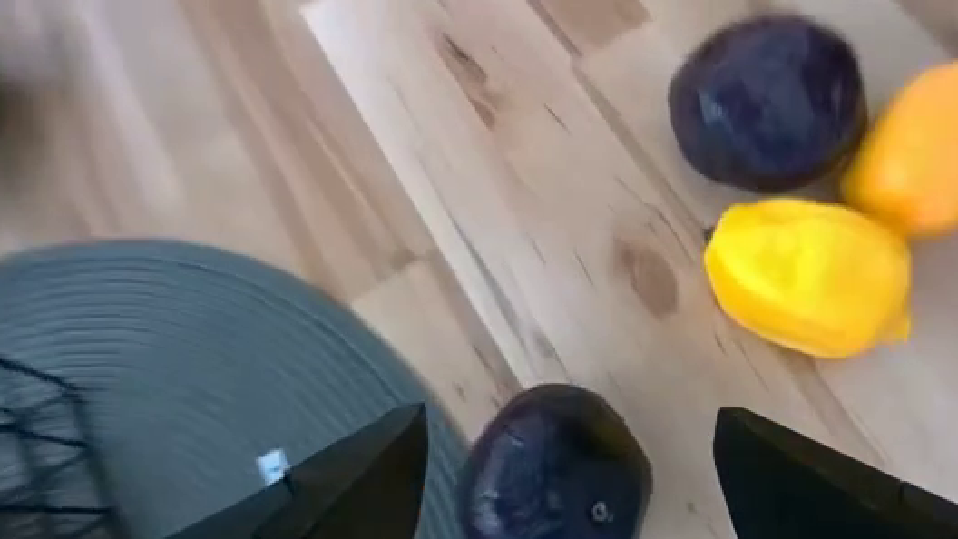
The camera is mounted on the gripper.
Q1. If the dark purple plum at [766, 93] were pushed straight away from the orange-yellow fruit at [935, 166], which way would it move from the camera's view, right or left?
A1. left

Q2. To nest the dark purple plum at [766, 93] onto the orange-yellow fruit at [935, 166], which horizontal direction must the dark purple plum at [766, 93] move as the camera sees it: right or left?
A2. right

